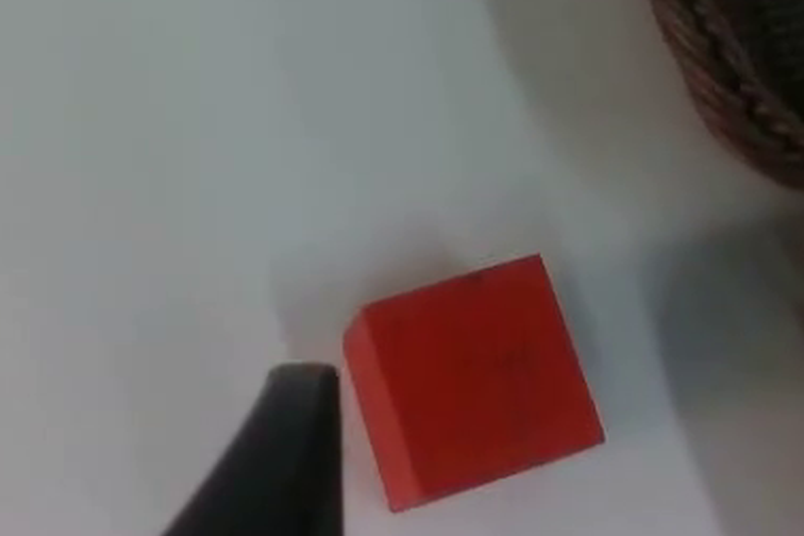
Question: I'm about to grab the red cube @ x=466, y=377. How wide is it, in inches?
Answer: 2.3in

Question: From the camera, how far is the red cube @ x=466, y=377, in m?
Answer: 0.315m

